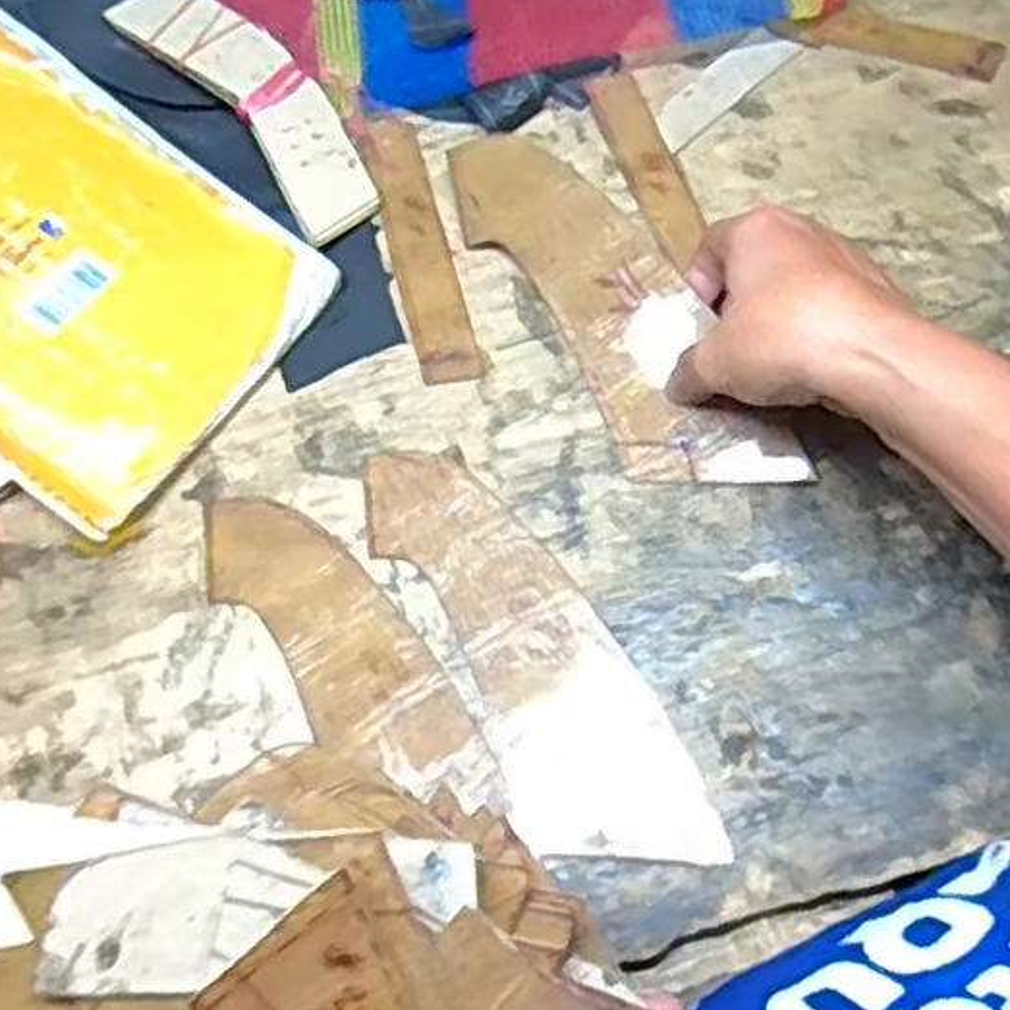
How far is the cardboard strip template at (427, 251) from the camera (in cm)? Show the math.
Edges: (375, 116), (458, 382)
Real size ≈ 12.2 cm
Apparent size = sqrt((458 - 375)^2 + (382 - 116)^2) = 279 px
Focal length ≈ 1150 px
Depth = focal length * real size / apparent size = 1150 * 12.2 / 279 = 50.3 cm
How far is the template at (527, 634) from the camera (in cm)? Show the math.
Edges: (431, 454), (642, 861)
Real size ≈ 17.1 cm
Apparent size = sqrt((642 - 431)^2 + (861 - 454)^2) = 458 px
Depth = focal length * real size / apparent size = 1150 * 17.1 / 458 = 42.9 cm
